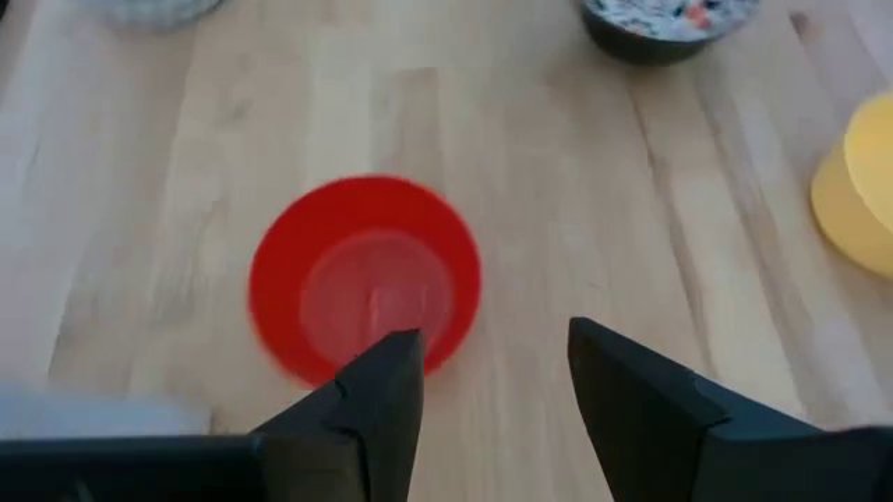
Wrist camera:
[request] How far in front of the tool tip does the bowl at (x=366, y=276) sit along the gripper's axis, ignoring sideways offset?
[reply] 15.4 centimetres.
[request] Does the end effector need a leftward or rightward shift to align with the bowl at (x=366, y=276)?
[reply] Left.
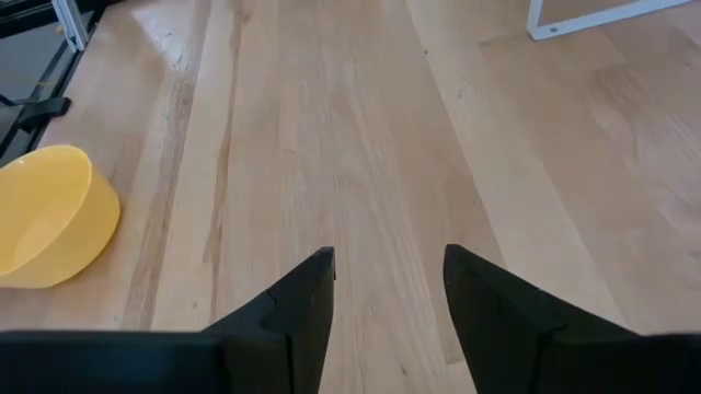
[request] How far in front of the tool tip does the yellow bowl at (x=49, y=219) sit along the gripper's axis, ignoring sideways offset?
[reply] 18.7 centimetres.
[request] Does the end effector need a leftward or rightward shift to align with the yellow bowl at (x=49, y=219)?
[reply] Left.
